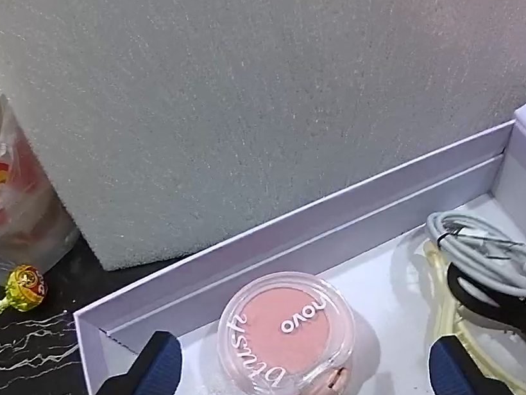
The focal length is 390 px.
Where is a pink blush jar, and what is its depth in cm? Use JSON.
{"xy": [287, 327], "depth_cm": 15.1}
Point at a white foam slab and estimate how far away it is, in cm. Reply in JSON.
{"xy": [233, 9], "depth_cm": 12.7}
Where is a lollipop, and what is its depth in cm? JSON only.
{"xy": [23, 290], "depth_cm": 18.9}
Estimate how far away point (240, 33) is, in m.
0.14
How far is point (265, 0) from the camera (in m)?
0.13
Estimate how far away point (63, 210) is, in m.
0.21
